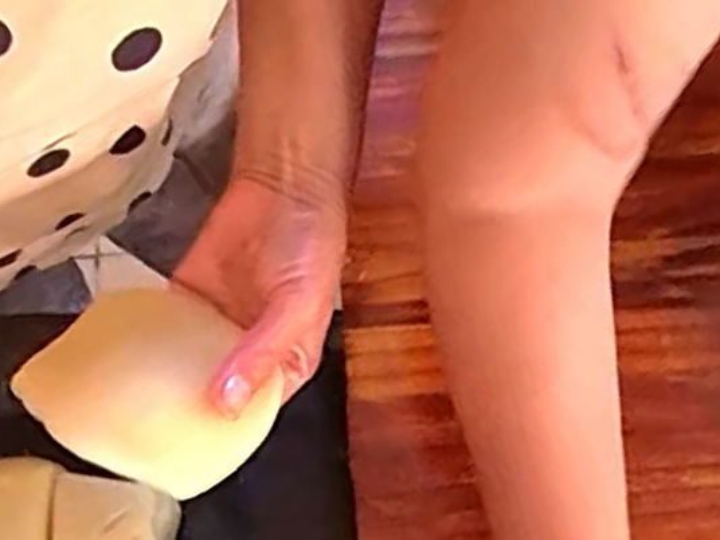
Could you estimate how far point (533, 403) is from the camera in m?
0.419

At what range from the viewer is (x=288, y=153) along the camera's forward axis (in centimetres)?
44.8

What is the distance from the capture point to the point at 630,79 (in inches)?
13.83

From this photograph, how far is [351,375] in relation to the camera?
578 mm

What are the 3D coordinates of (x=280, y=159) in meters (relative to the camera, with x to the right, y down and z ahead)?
(-0.036, -0.050, 0.449)

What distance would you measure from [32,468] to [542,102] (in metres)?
0.365

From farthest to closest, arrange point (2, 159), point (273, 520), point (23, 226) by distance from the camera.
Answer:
point (273, 520)
point (23, 226)
point (2, 159)

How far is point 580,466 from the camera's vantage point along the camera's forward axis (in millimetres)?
418

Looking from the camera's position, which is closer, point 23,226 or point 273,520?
point 23,226

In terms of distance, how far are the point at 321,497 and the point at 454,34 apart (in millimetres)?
317

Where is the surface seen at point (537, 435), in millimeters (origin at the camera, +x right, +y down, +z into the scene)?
(76, 70, 419)

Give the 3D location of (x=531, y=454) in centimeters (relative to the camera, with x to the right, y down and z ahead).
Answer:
(7.3, 7.9, 42.2)

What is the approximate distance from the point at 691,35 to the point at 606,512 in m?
0.198

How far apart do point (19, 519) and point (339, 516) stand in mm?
182

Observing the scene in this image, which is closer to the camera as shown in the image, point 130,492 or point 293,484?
point 130,492

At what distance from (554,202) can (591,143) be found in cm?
3.4

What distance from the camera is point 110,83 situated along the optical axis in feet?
1.148

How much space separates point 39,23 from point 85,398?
0.473ft

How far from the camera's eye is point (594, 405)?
0.427 metres

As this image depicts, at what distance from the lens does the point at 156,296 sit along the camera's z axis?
45.4cm

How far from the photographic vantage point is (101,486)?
559mm

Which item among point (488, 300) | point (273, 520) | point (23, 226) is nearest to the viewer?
point (488, 300)

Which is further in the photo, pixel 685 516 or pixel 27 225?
pixel 685 516
